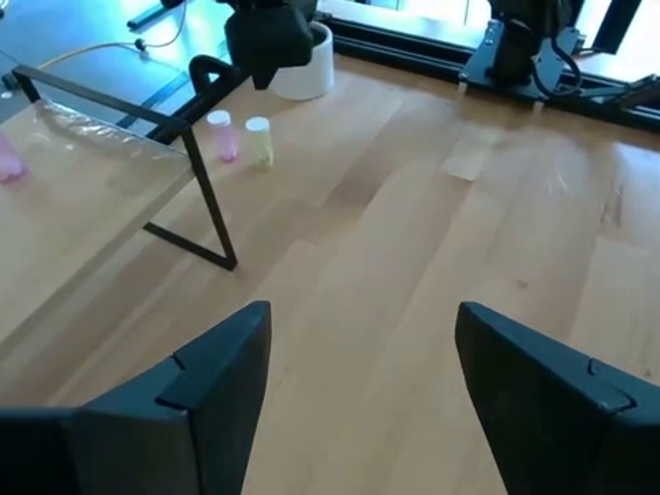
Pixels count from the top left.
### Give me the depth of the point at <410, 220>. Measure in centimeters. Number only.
50.0

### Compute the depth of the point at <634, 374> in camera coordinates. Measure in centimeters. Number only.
38.1

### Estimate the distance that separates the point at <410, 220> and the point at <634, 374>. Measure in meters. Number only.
0.250

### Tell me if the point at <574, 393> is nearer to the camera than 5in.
Yep

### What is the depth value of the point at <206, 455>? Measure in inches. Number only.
2.7

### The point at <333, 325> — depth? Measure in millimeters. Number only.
421

